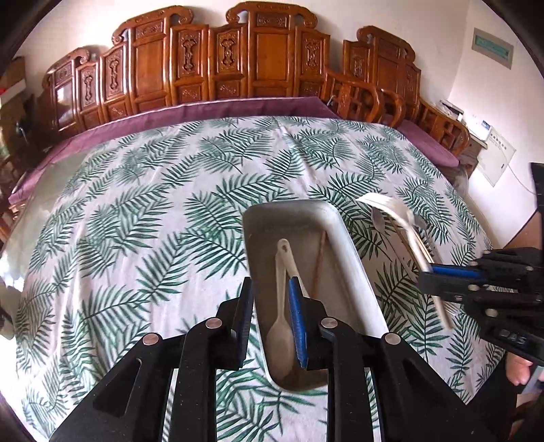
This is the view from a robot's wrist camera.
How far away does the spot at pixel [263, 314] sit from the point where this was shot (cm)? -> It's roughly 22.3 centimetres from the lens.
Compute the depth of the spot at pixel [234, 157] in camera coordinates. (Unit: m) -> I'd say 0.408 metres.
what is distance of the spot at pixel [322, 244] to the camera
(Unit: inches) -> Maybe 11.2 inches.
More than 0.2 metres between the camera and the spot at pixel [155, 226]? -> yes
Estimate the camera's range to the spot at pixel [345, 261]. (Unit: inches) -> Approximately 9.8 inches.
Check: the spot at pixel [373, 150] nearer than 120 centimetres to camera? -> yes
